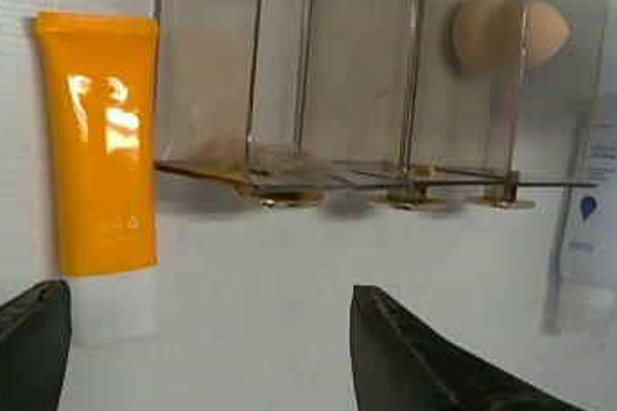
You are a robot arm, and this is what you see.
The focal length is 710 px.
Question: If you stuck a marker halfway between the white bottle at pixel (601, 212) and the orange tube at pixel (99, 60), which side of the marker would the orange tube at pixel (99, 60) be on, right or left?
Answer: left

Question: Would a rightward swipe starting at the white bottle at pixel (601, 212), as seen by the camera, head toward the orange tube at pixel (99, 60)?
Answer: no

